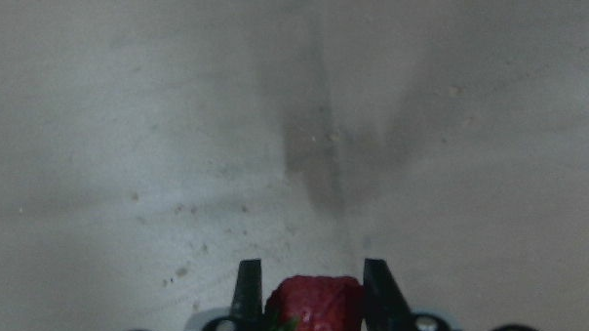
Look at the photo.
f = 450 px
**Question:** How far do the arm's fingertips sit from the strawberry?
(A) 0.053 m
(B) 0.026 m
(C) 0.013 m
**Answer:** (B)

